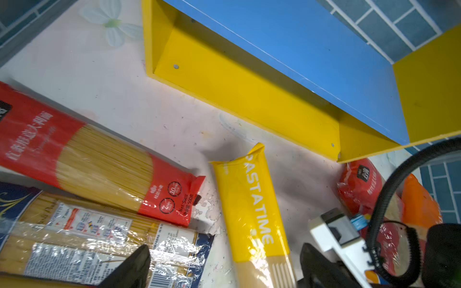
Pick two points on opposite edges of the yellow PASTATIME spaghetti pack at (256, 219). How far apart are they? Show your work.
True size ≈ 7.8 cm
Edge pixels: (226, 226), (280, 214)
Size in the image = sqrt((280 - 226)^2 + (226 - 214)^2) = 55 px
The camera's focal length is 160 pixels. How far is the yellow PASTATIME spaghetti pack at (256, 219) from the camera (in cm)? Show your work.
Distance from the camera = focal length * true size / size in the image = 160 * 7.8 / 55 = 22.7 cm
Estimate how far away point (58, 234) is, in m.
0.180
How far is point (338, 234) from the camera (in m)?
0.177
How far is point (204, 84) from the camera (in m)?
0.327
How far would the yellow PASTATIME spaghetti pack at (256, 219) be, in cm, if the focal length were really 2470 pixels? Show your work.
Distance from the camera = focal length * true size / size in the image = 2470 * 7.8 / 55 = 350.3 cm
